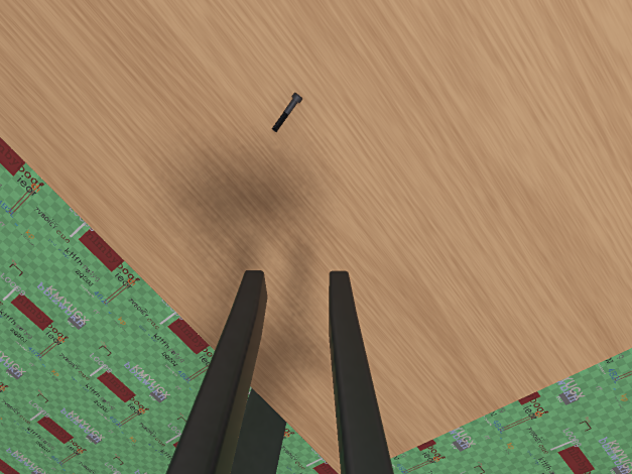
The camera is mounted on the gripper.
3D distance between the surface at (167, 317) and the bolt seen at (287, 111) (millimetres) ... 1088
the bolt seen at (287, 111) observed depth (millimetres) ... 220
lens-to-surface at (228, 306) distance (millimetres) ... 280
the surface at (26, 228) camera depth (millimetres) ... 1097
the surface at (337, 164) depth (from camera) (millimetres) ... 234
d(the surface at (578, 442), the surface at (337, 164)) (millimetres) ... 1430
